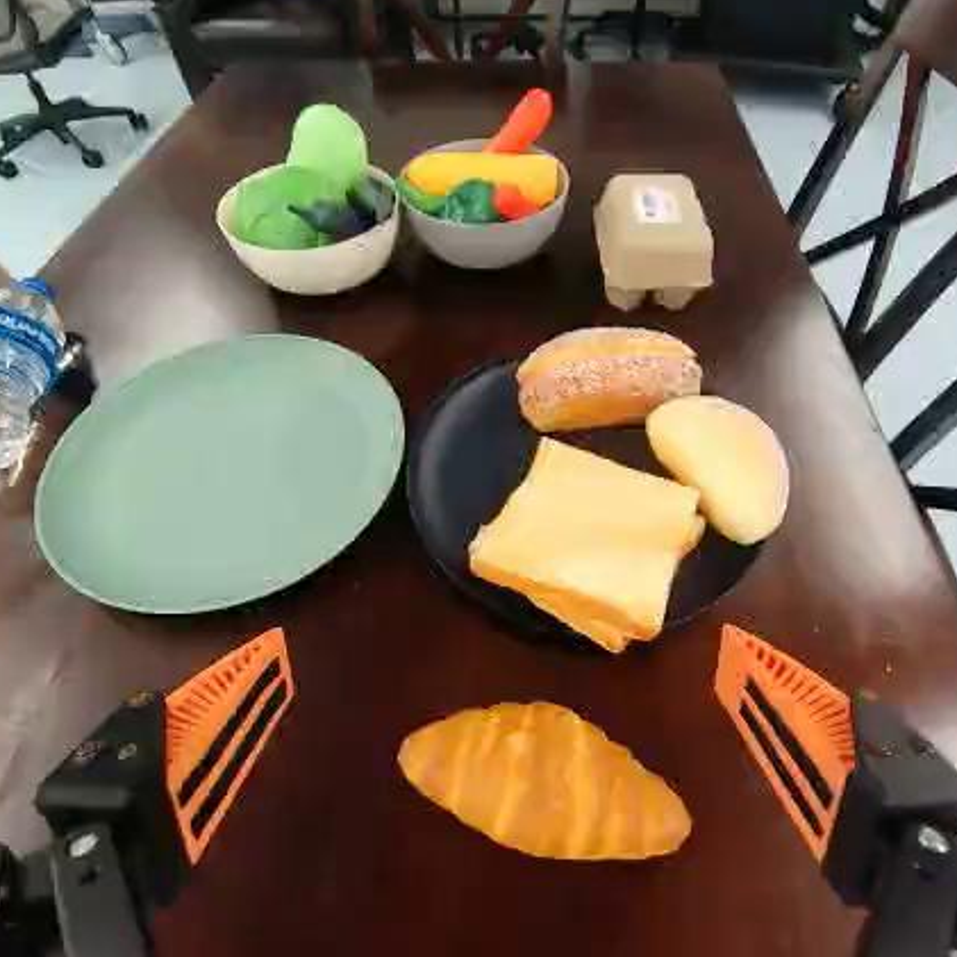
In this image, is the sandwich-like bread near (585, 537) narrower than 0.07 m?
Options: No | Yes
No
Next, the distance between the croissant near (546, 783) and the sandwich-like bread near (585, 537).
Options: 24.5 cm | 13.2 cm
13.2 cm
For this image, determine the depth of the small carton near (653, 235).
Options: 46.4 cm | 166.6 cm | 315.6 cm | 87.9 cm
46.4 cm
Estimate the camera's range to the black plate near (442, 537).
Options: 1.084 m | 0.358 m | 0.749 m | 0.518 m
0.358 m
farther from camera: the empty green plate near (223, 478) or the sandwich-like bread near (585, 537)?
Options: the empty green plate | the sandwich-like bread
the empty green plate
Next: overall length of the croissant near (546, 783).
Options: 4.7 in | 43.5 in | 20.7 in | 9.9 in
4.7 in
